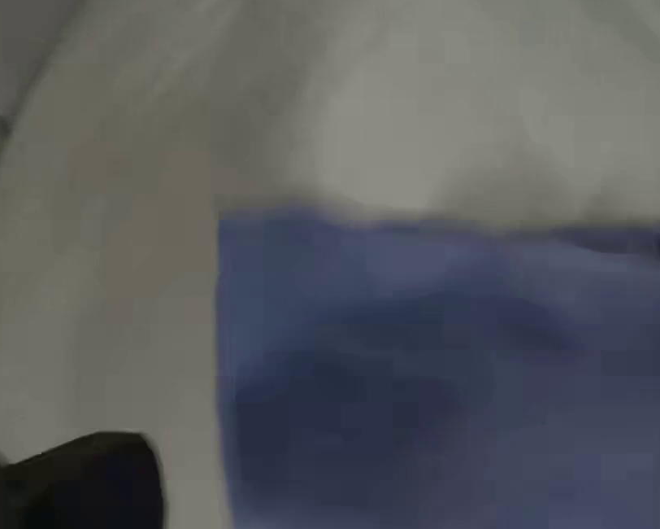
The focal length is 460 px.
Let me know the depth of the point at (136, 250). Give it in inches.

9.1 inches or so.

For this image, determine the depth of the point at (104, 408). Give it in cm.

It's about 21.4 centimeters away.

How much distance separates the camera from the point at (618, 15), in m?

The point at (618, 15) sits about 0.202 meters away.

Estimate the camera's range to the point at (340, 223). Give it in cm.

19.6 centimeters from the camera.

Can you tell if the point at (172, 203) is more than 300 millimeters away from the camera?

No

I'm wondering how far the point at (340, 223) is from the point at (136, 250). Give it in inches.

roughly 4.4 inches

